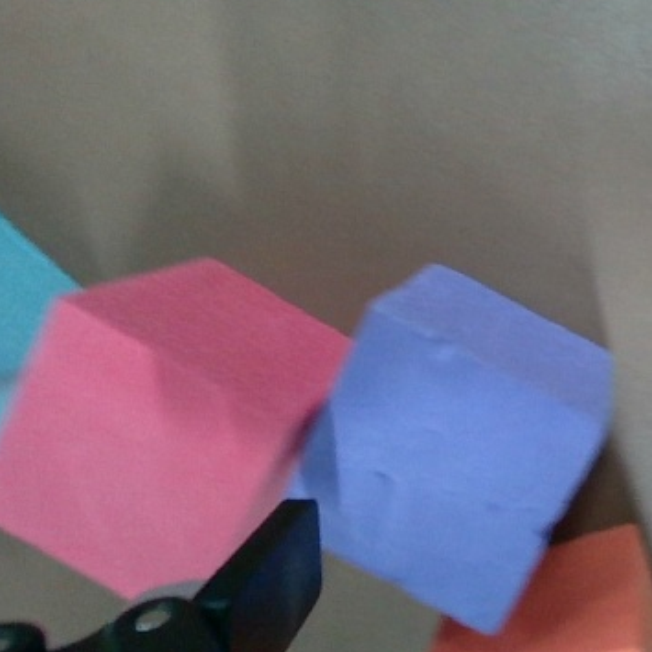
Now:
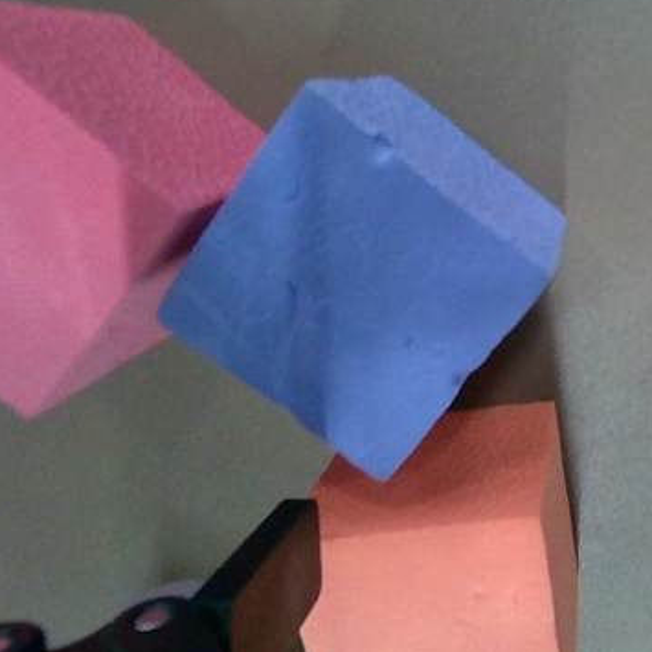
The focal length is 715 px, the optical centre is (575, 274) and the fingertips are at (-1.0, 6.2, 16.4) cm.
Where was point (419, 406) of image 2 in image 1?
[511, 562]
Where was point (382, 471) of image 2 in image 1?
[488, 625]
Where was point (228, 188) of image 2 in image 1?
[321, 396]
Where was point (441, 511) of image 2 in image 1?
out of view
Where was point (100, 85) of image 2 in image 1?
[204, 332]
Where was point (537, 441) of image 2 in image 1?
[626, 567]
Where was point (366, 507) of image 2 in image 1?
out of view
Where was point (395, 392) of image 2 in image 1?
[488, 552]
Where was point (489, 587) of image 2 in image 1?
out of view
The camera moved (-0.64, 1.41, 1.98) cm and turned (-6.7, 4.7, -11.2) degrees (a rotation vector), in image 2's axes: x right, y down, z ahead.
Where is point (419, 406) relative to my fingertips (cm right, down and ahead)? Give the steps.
In image 1: (511, 562)
Lens distortion: small
Corrected for the turn = (511, 562) rotated by (6.7, -4.7, 11.2) degrees = (409, 450)
Shift in y = 450 - 406 = 44 px
Pixels from centre = 450 - 274 = 176 px
Depth = (focal length · move down - pixels from centre · move ahead) / shift = (715 · 1.41 - 176 · 1.98) / 44 = (1008.15 - 348.48) / 44 = 659.67 / 44 = 15.0 cm
Right of the camera = (x - centre x) · depth / focal length = (419 - 575) · 15.0 / 715 = -3.3 cm
Down from the camera = (y - centre y) · depth / focal length = (406 - 274) · 15.0 / 715 = 2.8 cm
From the fingertips = (right, down, depth) - fingertips = (-3.3, 2.8, 15.0) - (-1.0, 6.2, 16.4) = (-2.3, -3.4, -1.4) cm
Between the fingers? no
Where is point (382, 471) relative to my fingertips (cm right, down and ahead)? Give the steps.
In image 1: (488, 625)
Lens distortion: small, but the parallax is too slight for a reliable depth
Estimated depth ≈ 15.0 cm
Right of the camera = (x - centre x) · depth / focal length = (382 - 575) · 15.0 / 715 = -4.0 cm
Down from the camera = (y - centre y) · depth / focal length = (471 - 274) · 15.0 / 715 = 4.1 cm
From the fingertips = (right, down, depth) - fingertips = (-4.0, 4.1, 15.0) - (-1.0, 6.2, 16.4) = (-3.0, -2.1, -1.4) cm
Between the fingers? no
